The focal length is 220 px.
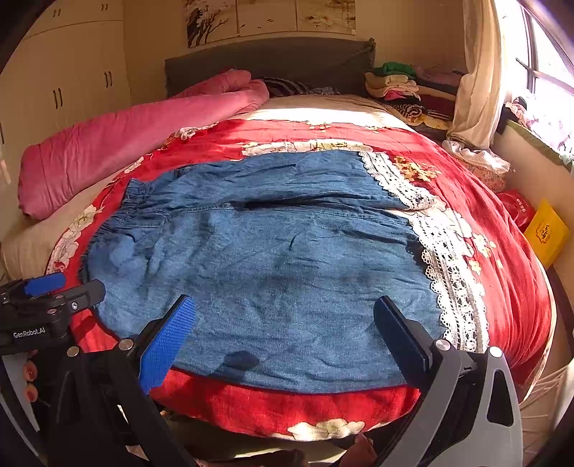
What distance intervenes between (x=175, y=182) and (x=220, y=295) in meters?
0.217

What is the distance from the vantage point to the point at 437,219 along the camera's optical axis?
0.263m

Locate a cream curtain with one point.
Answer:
[477, 72]

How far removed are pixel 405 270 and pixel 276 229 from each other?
0.490 feet

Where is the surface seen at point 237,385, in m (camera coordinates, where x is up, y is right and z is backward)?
(-0.120, -0.038, -0.146)

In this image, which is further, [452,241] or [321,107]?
[321,107]

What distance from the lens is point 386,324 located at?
0.306 feet

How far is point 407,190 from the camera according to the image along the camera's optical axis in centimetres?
30.0

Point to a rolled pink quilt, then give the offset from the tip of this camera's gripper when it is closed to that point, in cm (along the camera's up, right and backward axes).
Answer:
(136,137), offset (36.1, -48.6, -41.7)

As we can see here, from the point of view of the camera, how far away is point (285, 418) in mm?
137

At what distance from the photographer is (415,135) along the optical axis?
0.567m

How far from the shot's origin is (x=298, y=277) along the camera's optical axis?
0.203 m

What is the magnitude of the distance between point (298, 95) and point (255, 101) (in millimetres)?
673

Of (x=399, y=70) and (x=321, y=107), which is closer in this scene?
(x=321, y=107)

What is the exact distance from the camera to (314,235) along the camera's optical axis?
9.40 inches

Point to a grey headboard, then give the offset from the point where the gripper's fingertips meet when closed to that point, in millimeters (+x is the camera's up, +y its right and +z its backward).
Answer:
(273,61), offset (1652, -110, -1436)

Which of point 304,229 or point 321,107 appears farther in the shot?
point 321,107

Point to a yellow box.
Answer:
(545, 234)

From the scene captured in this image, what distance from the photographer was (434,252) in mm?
207

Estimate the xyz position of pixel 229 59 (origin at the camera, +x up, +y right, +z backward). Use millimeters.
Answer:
(1718, -541, -1584)

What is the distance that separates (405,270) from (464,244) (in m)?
0.123
